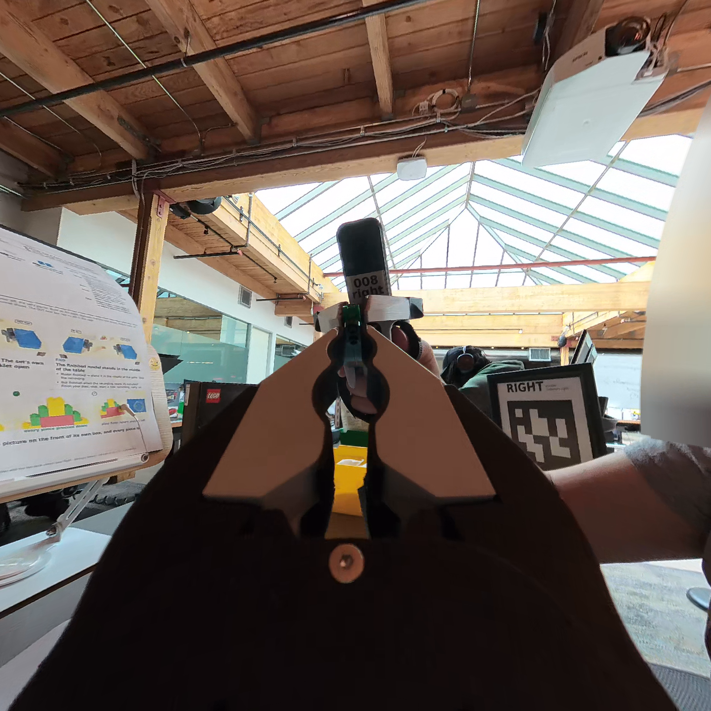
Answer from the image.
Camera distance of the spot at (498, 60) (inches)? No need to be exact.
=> 88 inches
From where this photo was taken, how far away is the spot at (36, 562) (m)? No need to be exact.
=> 0.40 metres
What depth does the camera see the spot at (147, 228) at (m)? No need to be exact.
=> 3.04 metres
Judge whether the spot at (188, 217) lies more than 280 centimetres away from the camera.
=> Yes
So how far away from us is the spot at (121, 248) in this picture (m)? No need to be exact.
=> 4.05 metres
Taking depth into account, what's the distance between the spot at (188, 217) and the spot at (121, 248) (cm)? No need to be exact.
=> 103 centimetres
